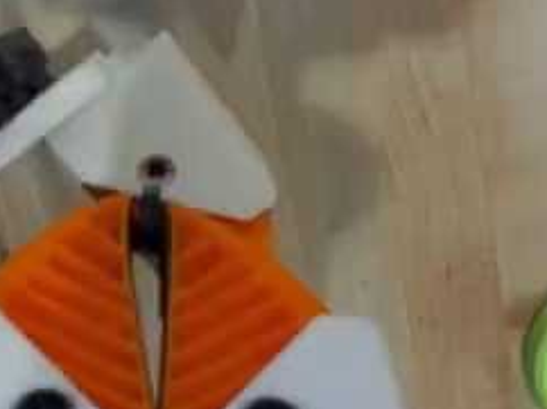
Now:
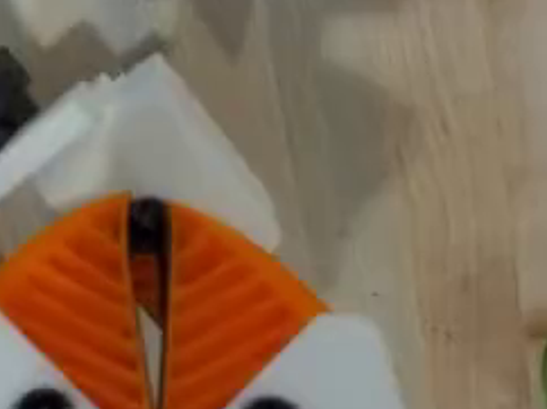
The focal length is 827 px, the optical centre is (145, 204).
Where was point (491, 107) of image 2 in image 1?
[468, 104]
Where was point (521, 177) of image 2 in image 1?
[497, 170]
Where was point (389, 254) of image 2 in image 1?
[376, 245]
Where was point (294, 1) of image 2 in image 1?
[284, 6]
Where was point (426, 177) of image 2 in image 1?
[409, 171]
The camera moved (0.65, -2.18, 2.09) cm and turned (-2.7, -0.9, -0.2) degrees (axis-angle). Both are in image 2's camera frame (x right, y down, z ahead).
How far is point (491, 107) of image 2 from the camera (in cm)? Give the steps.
Same point in image 1: (468, 104)
Lens distortion: small
Without the rotation = (468, 104) rotated by (2.7, 0.9, 0.2) degrees = (486, 65)
Disparity in y = 65 - 107 = -42 px
Pixels from centre = 65 - 204 = -139 px
Depth = (focal length * move down - pixels from centre * move ahead) / disparity = (827 * (-2.18) - (-139) * 2.09) / (-42) = (-1802.86 - (-290.51)) / (-42) = -1512.35 / (-42) = 36.0 cm
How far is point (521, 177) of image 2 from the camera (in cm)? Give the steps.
Same point in image 1: (497, 170)
Lens distortion: small
Without the rotation = (497, 170) rotated by (2.7, 0.9, 0.2) degrees = (514, 132)
Disparity in y = 132 - 177 = -45 px
Pixels from centre = 132 - 204 = -72 px
Depth = (focal length * move down - pixels from centre * move ahead) / disparity = (827 * (-2.18) - (-72) * 2.09) / (-45) = (-1802.86 - (-150.48)) / (-45) = -1652.38 / (-45) = 36.7 cm
